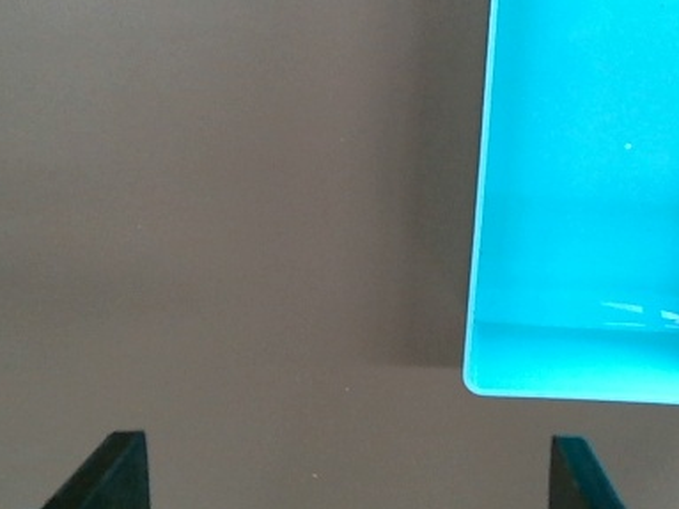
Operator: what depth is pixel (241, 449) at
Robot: It's about 24.5 inches away.
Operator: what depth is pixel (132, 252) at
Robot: It's about 22.7 inches away.
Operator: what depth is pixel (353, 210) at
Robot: It's about 21.5 inches away.
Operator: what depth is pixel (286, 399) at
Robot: It's about 23.8 inches away.
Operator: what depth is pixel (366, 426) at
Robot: It's about 23.7 inches away.
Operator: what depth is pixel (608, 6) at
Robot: It's about 18.7 inches away.
